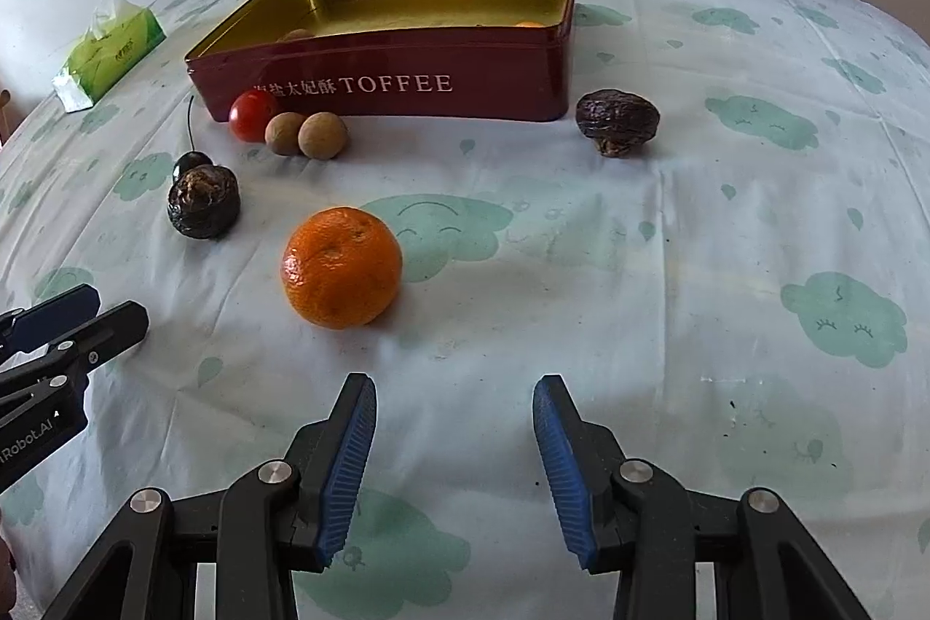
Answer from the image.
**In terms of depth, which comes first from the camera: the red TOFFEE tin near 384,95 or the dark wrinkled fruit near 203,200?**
The dark wrinkled fruit.

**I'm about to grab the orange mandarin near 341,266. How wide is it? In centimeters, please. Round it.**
About 4 centimeters.

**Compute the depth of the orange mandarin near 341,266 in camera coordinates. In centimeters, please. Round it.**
About 14 centimeters.

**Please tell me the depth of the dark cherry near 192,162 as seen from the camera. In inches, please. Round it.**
About 8 inches.

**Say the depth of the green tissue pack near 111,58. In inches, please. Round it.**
About 14 inches.

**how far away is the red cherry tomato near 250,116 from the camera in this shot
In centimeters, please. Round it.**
About 22 centimeters.

